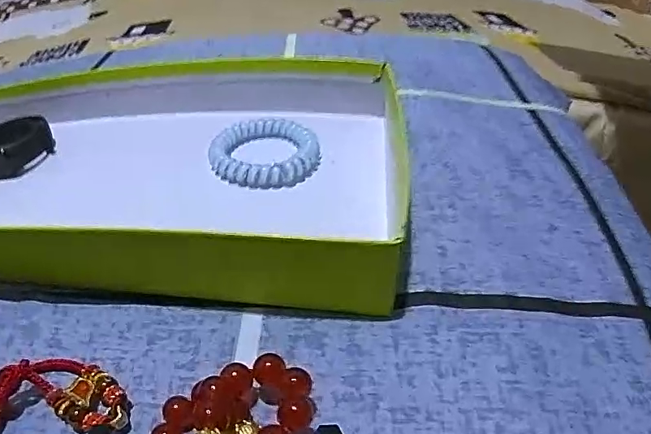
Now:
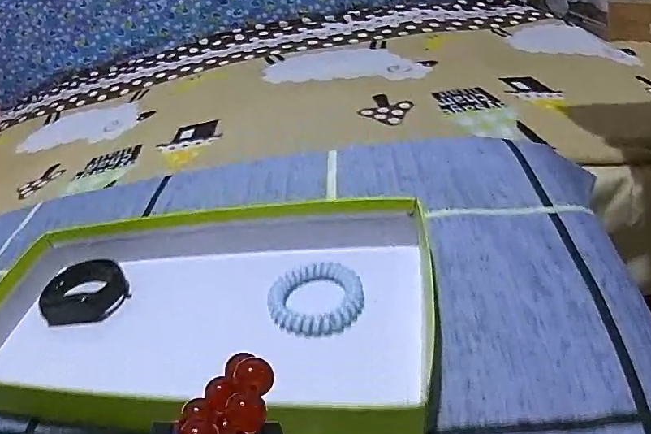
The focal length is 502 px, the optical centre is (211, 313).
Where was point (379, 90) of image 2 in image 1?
[345, 5]
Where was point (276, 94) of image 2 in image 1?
[235, 0]
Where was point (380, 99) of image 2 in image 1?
[345, 12]
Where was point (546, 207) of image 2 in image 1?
[524, 104]
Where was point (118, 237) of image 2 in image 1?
[48, 96]
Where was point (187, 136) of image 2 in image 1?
[138, 32]
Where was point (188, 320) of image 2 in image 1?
[116, 173]
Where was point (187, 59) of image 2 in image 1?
out of view
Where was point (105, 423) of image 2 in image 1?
[7, 273]
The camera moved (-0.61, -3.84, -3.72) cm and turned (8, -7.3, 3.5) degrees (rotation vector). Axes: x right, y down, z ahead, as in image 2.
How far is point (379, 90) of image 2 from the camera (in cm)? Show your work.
Match in image 1: (345, 5)
Lens distortion: too large to triangulate
Depth by eye ≈ 71.1 cm
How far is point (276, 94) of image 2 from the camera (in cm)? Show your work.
Match in image 1: (235, 0)
Lens distortion: too large to triangulate
Depth by eye ≈ 81.1 cm
